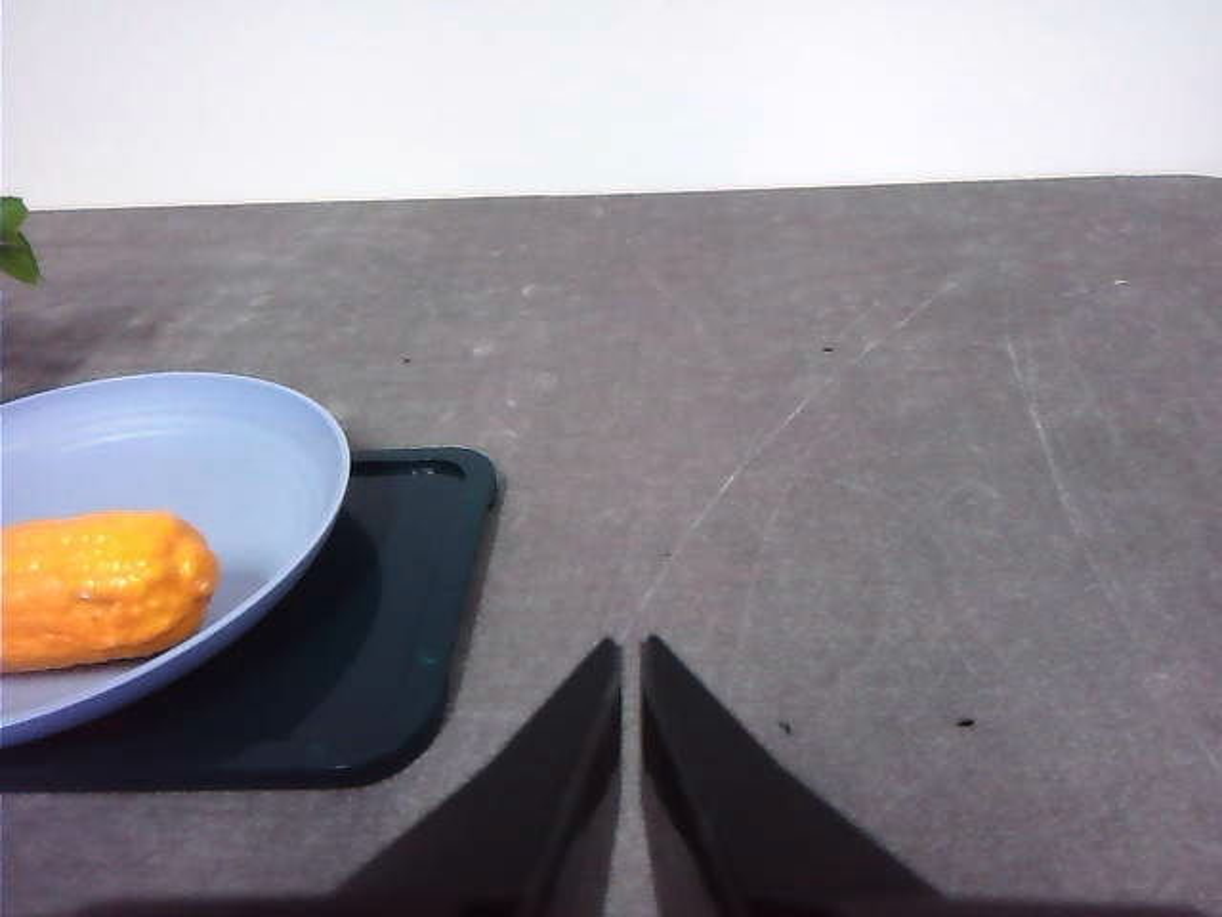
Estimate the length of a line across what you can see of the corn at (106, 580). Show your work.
Physical size: about 4.4 cm
Edges: (100, 512), (113, 657)
Size in the image = sqrt((113 - 100)^2 + (657 - 512)^2) = 146 px
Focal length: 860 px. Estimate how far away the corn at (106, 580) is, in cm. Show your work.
Depth = focal length * physical size / size in the image = 860 * 4.4 / 146 = 25.9 cm
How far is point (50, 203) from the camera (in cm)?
70.9
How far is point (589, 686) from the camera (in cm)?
10.3
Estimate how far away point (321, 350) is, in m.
0.473
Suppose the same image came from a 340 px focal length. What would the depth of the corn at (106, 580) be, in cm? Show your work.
Depth = focal length * physical size / size in the image = 340 * 4.4 / 146 = 10.2 cm
